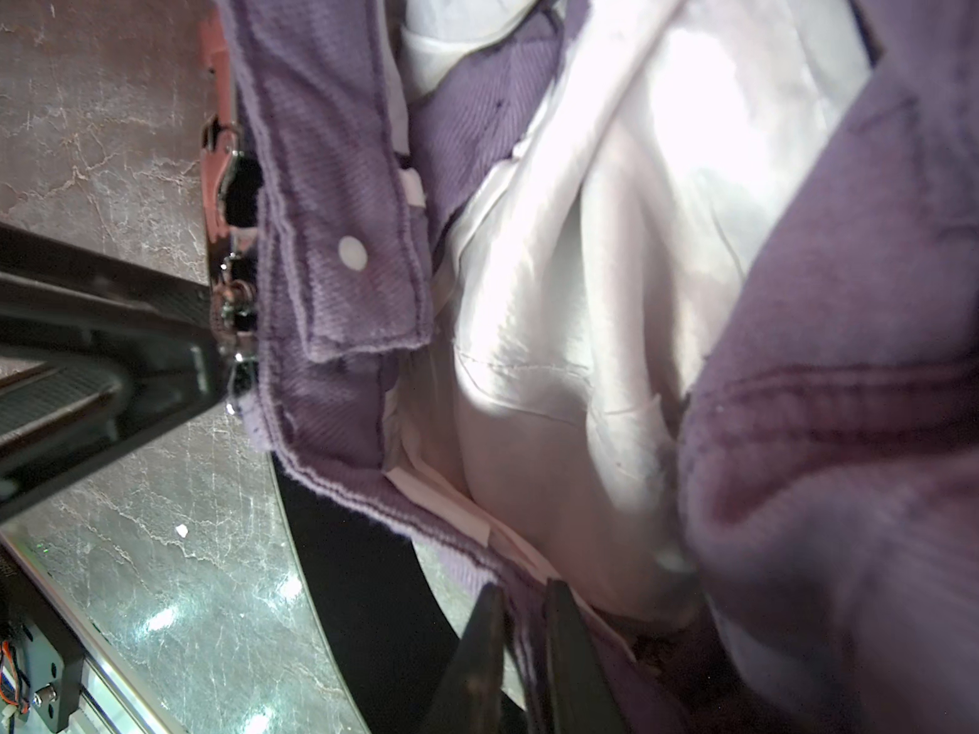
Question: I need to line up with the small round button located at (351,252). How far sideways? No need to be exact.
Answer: 0.04 metres left

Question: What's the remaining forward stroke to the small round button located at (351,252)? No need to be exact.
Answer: about 0.04 metres

